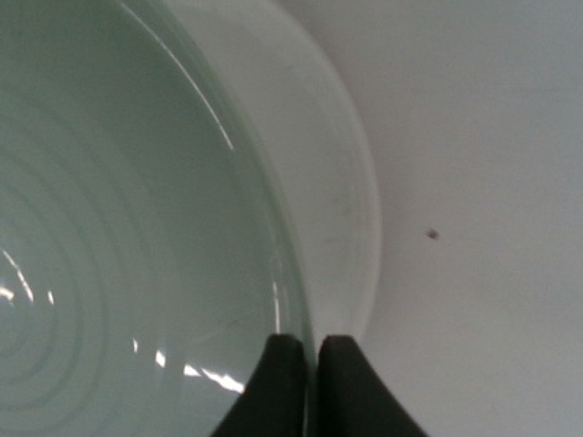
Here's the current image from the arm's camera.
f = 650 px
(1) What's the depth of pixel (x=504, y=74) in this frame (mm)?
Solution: 208 mm
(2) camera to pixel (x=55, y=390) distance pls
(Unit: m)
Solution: 0.16 m
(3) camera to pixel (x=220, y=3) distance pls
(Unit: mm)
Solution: 224 mm
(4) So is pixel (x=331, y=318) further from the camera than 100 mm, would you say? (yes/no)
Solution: Yes
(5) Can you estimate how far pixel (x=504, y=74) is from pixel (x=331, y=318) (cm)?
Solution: 10 cm
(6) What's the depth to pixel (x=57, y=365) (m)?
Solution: 0.16 m
